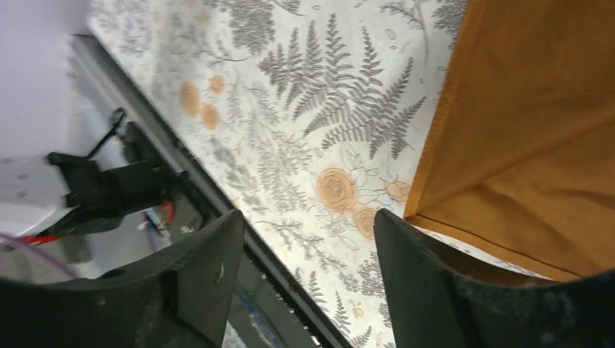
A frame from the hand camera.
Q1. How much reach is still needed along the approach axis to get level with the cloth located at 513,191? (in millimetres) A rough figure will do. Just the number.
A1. 35

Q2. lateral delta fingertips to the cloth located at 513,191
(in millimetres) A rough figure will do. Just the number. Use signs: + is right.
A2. 127

